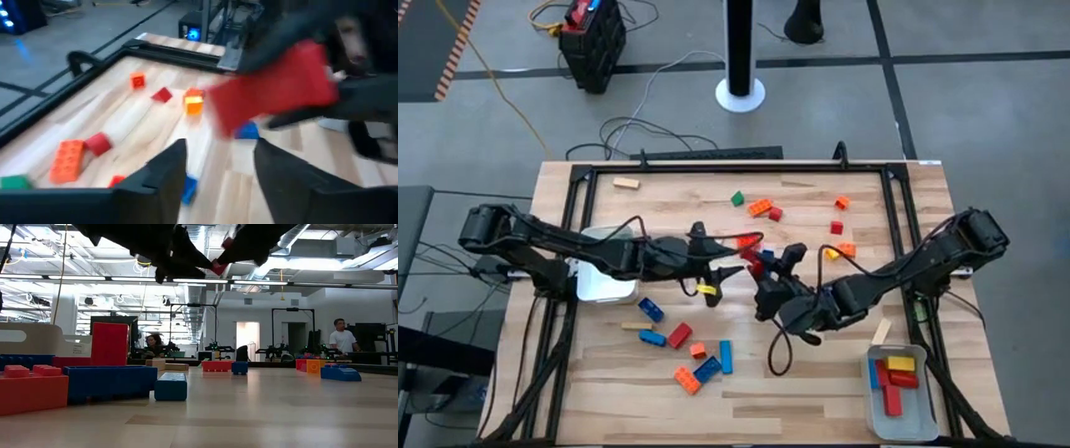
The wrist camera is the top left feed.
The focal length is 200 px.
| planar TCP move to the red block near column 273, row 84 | 1.1 inches to the right, then 1.3 inches up. |
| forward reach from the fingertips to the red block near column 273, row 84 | 0.4 inches. |
